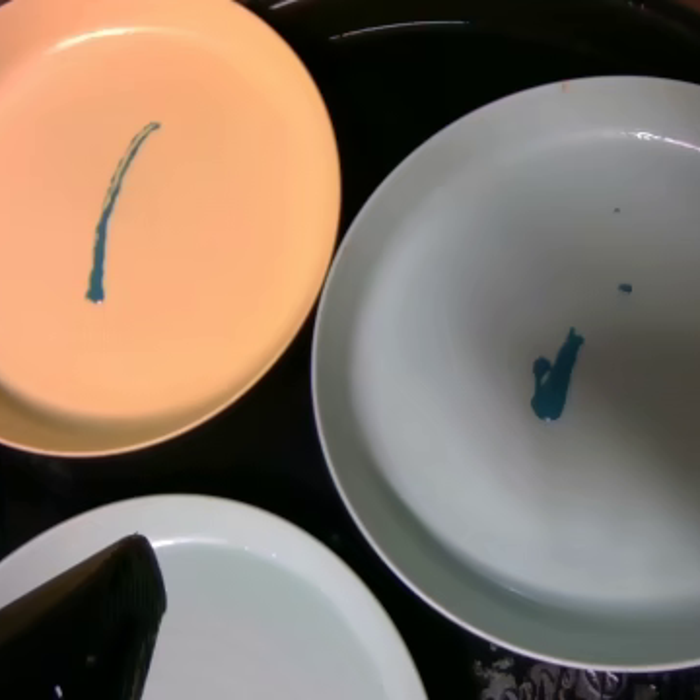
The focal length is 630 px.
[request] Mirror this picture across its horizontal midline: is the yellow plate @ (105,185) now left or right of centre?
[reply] Left.
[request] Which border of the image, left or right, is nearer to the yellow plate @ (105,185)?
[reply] Left.
